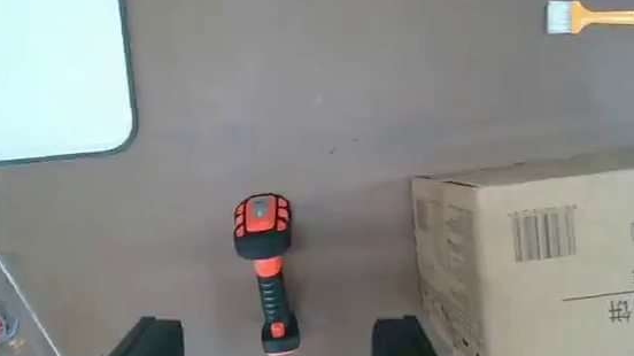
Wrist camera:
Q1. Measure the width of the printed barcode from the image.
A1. 5.2 cm

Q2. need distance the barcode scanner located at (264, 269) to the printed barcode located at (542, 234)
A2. 30.6 cm

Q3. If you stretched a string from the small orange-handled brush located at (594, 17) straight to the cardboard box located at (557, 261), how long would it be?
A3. 40.6 cm

